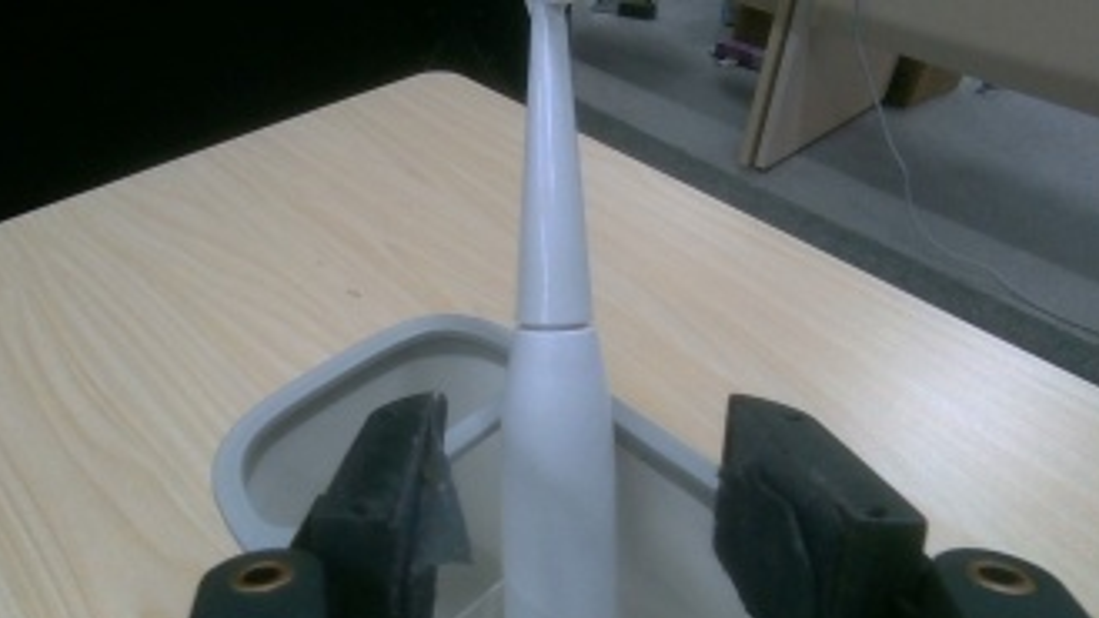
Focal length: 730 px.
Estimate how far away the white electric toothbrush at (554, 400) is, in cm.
14.2
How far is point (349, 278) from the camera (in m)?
0.36
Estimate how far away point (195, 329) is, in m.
0.33
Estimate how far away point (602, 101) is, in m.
2.01
